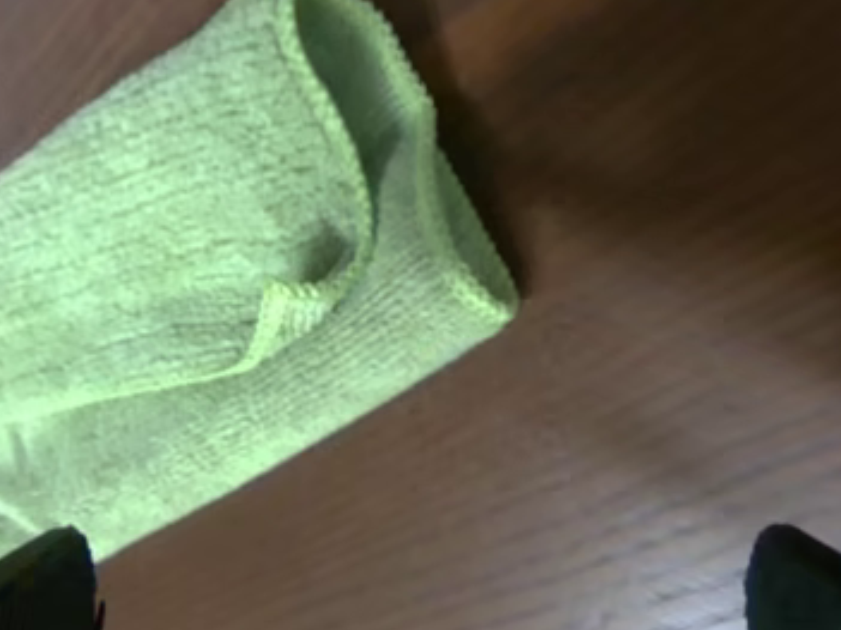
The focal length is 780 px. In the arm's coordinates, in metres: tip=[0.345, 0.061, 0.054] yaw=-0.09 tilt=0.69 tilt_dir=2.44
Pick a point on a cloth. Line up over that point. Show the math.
Cloth: pixel (216, 271)
Where the gripper would land: (608, 470)
Error right in the picture ≈ -0.086 m
Error up in the picture ≈ 0.037 m
Picture right, in the arm's axes = (cos(yaw), sin(yaw)) = (cos(-0.09), sin(-0.09)) = (0.996, -0.090)
Picture up, in the arm's axes = (-sin(yaw), cos(yaw)) = (0.090, 0.996)
Move = error right × picture right + error up × picture up = -0.086 × (0.996, -0.090) + 0.037 × (0.090, 0.996) = (-0.082, 0.045) m
Target = tip + move = (0.345, 0.061) + (-0.082, 0.045) = (0.263, 0.106) m
Distance to move = √((-0.082)² + 0.045²) = 0.094 m
Lined up already (within 0.02 m)? 0.094 ≥ 0.02, so no
